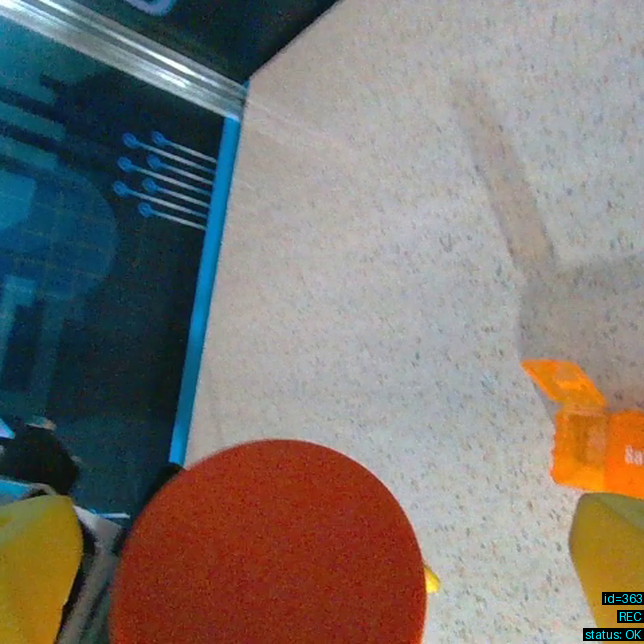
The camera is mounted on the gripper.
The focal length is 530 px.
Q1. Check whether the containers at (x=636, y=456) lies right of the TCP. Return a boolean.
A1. True

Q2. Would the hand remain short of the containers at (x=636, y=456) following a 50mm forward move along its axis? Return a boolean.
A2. True

